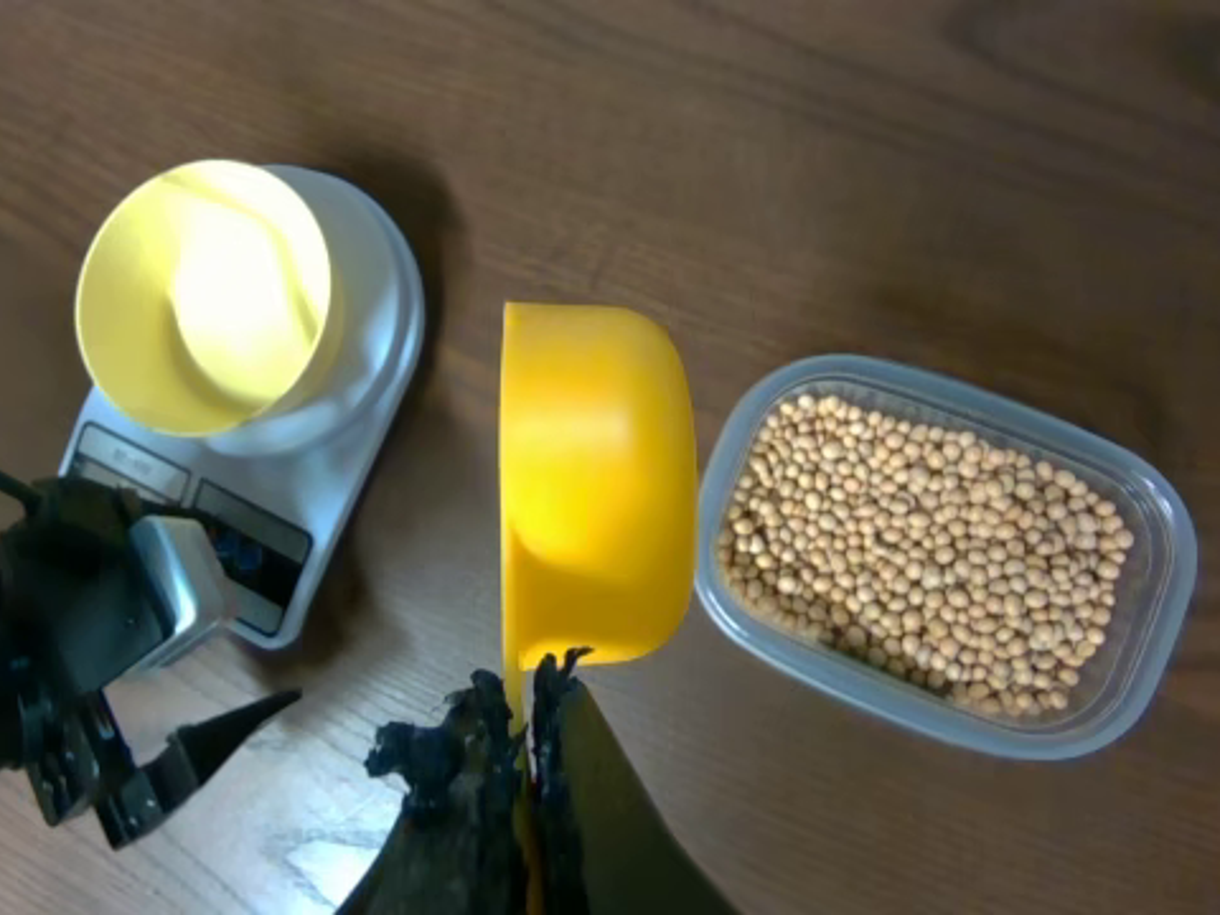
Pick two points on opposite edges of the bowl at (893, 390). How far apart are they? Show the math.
Real size ≈ 12.3 cm
Opposite edges: (876, 716), (1003, 399)
Size in the image = √((1003 − 876)² + (716 − 399)²) = 341 px
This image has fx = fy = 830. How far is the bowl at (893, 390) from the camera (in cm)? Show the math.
Distance from the camera = focal length × real size / size in the image = 830 × 12.3 / 341 = 29.9 cm
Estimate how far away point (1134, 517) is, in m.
0.288
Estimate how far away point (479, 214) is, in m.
0.415
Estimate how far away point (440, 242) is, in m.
0.417
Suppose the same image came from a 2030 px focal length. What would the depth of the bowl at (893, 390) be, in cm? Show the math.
Distance from the camera = focal length × real size / size in the image = 2030 × 12.3 / 341 = 73.2 cm
